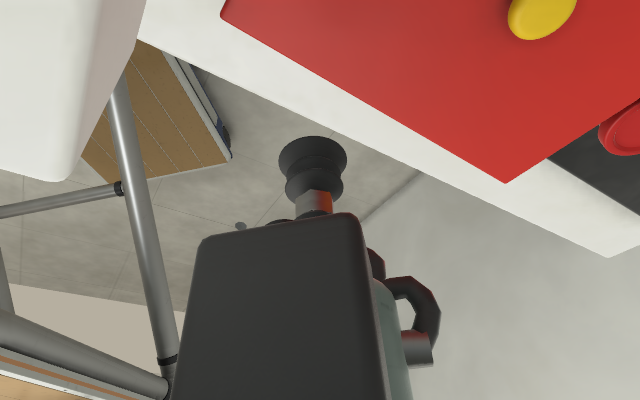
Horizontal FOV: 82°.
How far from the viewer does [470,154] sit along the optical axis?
0.242 metres

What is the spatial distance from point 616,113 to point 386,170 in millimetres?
1418

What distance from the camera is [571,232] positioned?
508mm

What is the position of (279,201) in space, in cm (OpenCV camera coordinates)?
(-19.4, 0.7, 177.9)

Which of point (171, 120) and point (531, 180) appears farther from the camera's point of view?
point (171, 120)

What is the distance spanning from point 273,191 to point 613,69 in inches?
61.66

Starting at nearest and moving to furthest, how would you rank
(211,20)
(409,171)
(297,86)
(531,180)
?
(211,20)
(297,86)
(531,180)
(409,171)

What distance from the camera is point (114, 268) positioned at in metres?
2.193

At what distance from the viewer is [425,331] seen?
88mm

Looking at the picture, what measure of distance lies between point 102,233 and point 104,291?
0.718 m

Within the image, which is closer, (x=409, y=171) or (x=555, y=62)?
(x=555, y=62)

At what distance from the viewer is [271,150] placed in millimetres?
1517

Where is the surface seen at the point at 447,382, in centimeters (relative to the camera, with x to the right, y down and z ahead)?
(42.1, 60.3, 122.5)

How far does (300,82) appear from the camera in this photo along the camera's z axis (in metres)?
0.303

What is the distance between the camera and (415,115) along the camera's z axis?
8.46 inches

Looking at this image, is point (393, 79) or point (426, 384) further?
point (426, 384)

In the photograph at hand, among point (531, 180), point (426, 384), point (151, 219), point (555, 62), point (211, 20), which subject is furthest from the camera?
point (426, 384)

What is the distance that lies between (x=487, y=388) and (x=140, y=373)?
958 mm

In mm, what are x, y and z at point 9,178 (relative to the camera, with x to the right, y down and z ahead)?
(-1312, -91, 1566)

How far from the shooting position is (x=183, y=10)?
0.255 metres

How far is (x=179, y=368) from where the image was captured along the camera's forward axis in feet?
0.184

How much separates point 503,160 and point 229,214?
1.693m

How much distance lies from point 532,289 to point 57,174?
1.222 m
